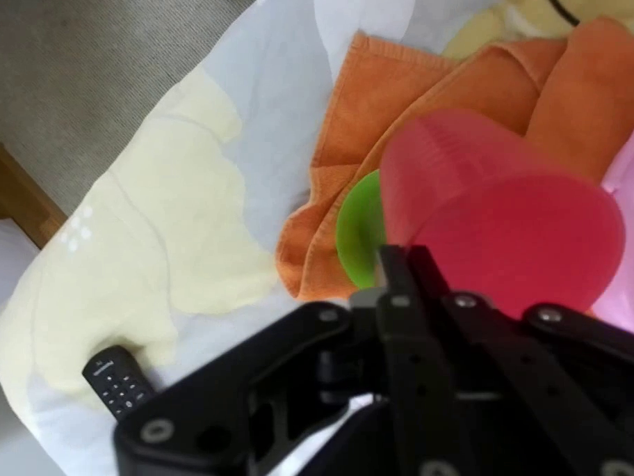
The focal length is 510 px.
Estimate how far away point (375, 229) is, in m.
0.462
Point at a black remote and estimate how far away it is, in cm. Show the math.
Location: (113, 374)
Endpoints: (97, 394), (138, 366)
Size in the image = √((138 - 97)² + (394 - 366)²) = 50 px
Actual size ≈ 5.0 cm
Distance = focal length × actual size / size in the image = 510 × 5.0 / 50 = 51.0 cm
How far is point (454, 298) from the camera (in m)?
0.128
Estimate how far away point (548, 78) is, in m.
0.412
